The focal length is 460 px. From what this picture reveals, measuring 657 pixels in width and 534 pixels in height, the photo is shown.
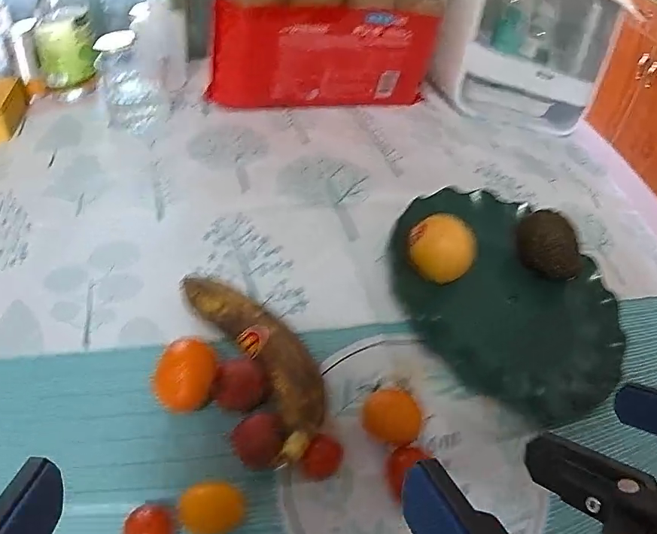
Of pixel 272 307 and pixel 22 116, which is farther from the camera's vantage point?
pixel 22 116

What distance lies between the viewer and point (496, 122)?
0.650 m

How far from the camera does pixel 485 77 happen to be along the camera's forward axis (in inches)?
22.78

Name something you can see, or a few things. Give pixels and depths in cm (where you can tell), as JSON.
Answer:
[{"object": "glass jar", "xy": [132, 77]}, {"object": "white appliance", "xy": [530, 47], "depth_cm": 56.4}, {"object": "brown banana", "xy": [267, 359], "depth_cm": 28.0}, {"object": "dark green plate", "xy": [530, 348], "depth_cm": 36.0}, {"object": "avocado", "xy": [547, 243], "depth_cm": 39.4}]

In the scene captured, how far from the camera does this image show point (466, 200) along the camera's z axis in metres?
0.450

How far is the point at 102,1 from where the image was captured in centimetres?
49.8

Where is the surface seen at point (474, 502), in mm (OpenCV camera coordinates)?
(106, 150, 272)

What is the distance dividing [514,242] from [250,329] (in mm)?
285

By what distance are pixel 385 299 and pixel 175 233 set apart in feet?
0.605

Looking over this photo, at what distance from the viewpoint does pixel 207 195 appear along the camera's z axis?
42.1 cm

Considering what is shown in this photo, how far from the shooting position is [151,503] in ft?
0.715

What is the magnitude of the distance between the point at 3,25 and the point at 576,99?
83.4 centimetres

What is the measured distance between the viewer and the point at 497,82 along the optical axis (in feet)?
1.910

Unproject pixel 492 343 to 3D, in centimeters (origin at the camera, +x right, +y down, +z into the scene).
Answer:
(13.4, 5.6, 35.5)

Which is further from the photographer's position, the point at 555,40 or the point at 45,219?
the point at 555,40

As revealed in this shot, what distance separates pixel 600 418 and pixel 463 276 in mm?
176

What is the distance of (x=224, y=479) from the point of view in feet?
0.828
